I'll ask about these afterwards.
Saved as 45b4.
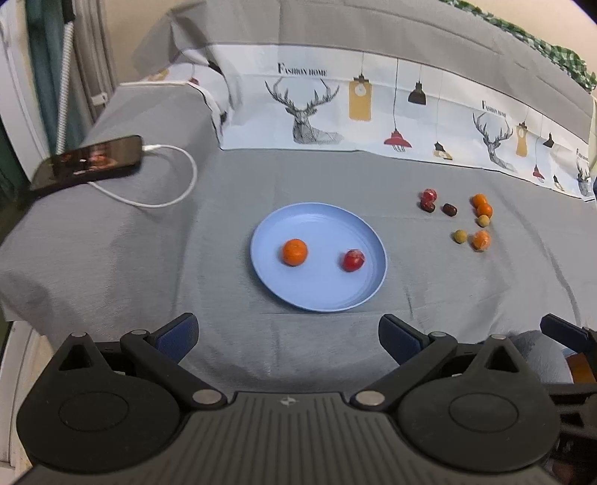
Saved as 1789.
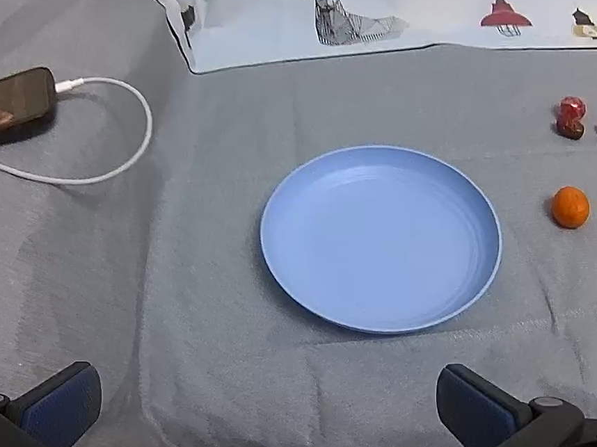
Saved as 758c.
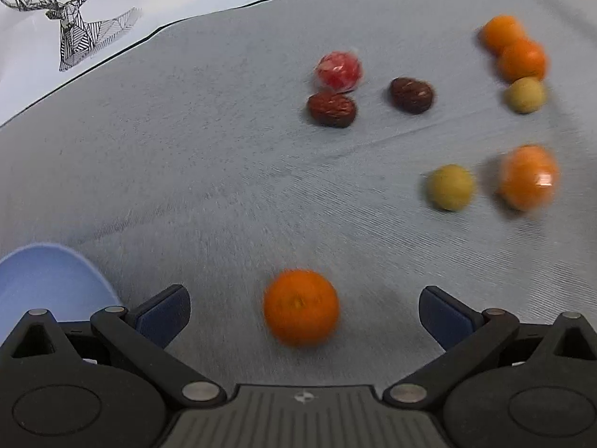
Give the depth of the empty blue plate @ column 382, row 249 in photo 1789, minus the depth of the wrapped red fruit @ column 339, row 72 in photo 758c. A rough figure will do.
0.21 m
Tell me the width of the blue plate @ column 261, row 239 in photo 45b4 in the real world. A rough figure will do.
0.20 m
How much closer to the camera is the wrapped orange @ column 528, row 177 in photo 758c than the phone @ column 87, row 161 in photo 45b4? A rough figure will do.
0.10 m
